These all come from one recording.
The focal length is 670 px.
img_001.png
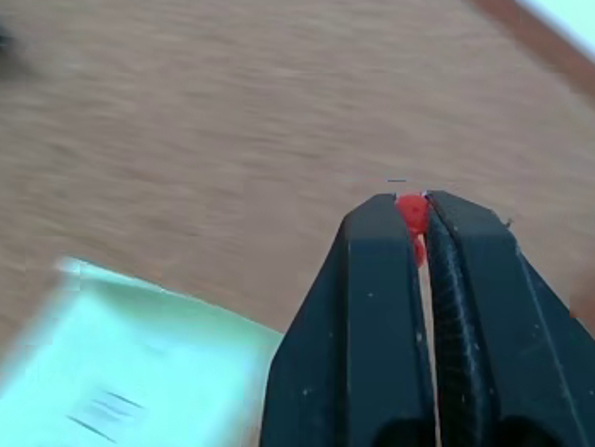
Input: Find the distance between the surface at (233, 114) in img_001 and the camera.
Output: Its depth is about 21.0 centimeters.
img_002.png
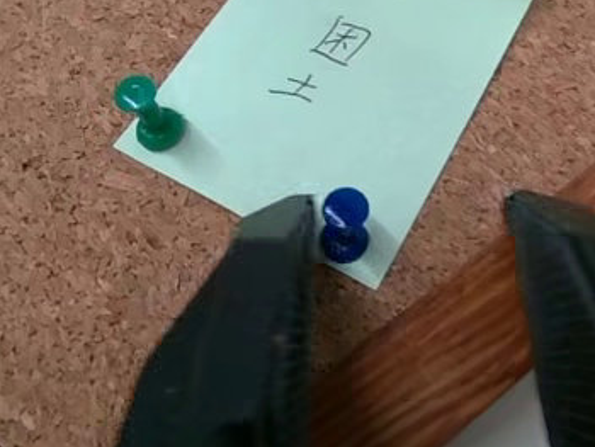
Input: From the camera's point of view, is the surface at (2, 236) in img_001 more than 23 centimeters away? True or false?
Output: False.
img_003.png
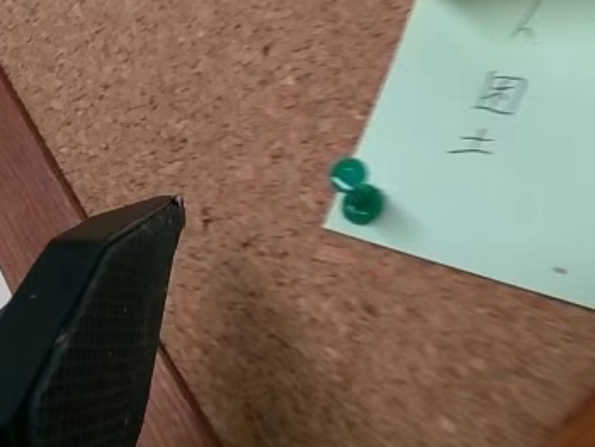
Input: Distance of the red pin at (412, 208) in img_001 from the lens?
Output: The red pin at (412, 208) in img_001 sits about 9.6 centimeters away.
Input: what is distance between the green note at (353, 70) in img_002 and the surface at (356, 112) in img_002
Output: Just about 0.9 centimeters.
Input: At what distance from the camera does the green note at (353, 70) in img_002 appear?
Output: Estimated at 11.9 centimeters.
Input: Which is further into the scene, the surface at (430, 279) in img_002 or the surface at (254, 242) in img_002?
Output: Looks like the surface at (430, 279) in img_002.
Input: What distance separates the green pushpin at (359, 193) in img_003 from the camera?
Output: The camera is 12.0 centimeters from the green pushpin at (359, 193) in img_003.
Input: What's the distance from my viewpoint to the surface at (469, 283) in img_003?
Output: The surface at (469, 283) in img_003 sits about 11.7 centimeters away.
